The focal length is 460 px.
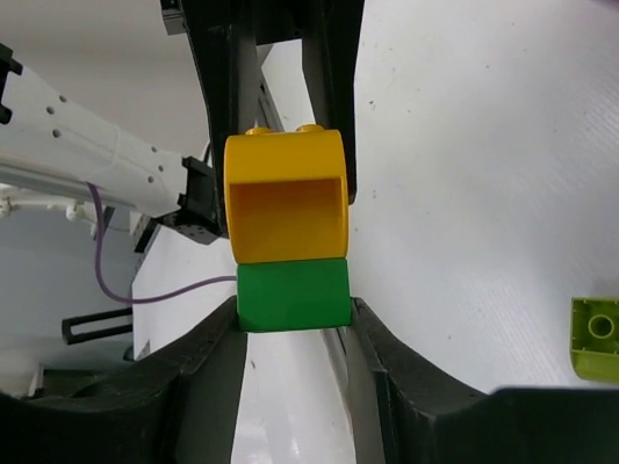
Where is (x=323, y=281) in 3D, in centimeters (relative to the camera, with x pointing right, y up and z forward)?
(0.4, -1.4, 12.8)

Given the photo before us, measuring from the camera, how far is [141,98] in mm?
758

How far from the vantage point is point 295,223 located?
0.125 m

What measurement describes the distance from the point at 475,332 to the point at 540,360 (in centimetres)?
5.2

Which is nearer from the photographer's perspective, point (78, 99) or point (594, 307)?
point (594, 307)

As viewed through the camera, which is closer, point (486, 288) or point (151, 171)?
point (486, 288)

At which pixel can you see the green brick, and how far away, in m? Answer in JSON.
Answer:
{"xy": [293, 294], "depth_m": 0.128}

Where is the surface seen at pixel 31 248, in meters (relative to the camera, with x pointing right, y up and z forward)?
(-1.574, -0.096, 2.578)

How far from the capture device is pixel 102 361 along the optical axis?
2.821 m

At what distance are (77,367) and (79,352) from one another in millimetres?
135

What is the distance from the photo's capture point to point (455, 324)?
0.349m

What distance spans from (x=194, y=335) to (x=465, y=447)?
0.250ft

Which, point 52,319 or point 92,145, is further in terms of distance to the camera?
point 52,319

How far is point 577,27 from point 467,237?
165 millimetres

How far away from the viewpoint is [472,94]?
38.3 cm

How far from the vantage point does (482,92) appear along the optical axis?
1.228ft

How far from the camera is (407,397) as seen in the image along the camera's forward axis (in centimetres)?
6.8

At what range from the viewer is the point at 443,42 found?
1.390ft
